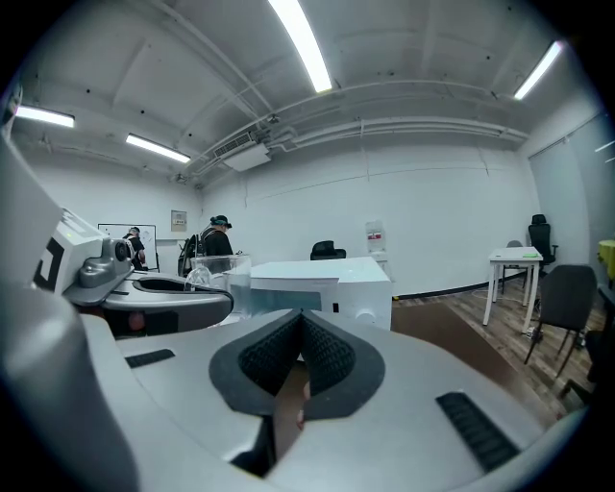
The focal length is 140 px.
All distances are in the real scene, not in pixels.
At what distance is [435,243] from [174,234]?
565.4 cm

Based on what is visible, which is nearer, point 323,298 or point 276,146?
point 323,298

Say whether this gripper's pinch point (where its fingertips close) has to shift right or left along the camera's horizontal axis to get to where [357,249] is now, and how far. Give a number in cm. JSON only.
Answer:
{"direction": "right", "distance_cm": 90.2}

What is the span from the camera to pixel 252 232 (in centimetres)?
316.6

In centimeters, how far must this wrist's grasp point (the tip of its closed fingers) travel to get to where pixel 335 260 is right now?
43.8

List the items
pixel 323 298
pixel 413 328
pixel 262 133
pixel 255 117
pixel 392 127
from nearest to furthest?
pixel 323 298 < pixel 413 328 < pixel 392 127 < pixel 255 117 < pixel 262 133

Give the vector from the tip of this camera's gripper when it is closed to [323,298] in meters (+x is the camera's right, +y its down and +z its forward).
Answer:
(0.046, 0.071, 0.197)

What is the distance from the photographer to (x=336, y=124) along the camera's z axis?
85.12 inches

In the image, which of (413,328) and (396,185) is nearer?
(413,328)

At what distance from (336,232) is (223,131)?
120.54 inches

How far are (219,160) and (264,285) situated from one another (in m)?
3.56

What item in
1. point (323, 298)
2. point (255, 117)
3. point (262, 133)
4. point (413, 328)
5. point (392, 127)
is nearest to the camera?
point (323, 298)

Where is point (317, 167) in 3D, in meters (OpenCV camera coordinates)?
(0.234, -1.441, 2.649)

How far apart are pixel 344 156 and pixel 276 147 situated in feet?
4.54

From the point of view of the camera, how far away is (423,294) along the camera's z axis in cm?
199.6

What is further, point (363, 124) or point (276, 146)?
point (276, 146)

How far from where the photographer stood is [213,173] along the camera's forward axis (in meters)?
3.51

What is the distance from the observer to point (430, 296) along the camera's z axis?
1951 mm

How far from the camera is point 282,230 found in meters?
2.90

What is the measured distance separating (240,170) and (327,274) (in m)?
3.57

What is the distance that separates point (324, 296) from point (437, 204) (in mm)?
2807

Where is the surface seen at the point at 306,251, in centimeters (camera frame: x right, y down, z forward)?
(0.9, 18.3, 273.1)

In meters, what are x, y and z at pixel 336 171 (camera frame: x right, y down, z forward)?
(0.580, -1.303, 2.517)

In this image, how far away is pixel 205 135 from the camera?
2247mm

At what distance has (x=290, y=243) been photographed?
2.84m

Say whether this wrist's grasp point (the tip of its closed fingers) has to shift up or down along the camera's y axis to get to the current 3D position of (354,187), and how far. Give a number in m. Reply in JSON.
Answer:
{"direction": "up", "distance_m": 1.004}

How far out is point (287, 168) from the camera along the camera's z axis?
2869 millimetres
